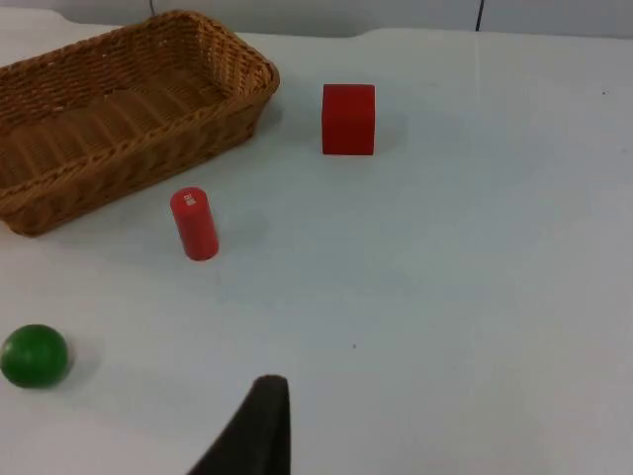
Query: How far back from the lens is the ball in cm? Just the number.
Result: 40.9
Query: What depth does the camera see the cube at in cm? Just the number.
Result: 55.3
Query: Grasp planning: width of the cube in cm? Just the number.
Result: 4.9
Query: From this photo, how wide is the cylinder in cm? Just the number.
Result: 2.9
